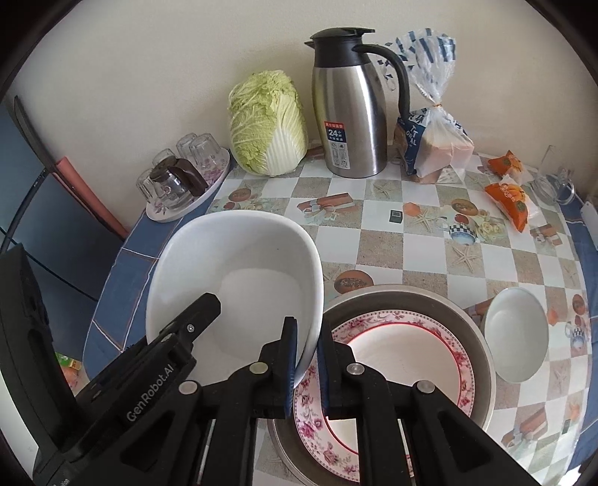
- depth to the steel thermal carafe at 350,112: 29.9 centimeters
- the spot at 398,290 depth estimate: 22.3 centimeters
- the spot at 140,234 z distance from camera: 49.2 centimeters
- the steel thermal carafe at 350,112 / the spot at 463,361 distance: 36.8 centimeters
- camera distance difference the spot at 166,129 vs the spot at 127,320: 15.8 centimeters
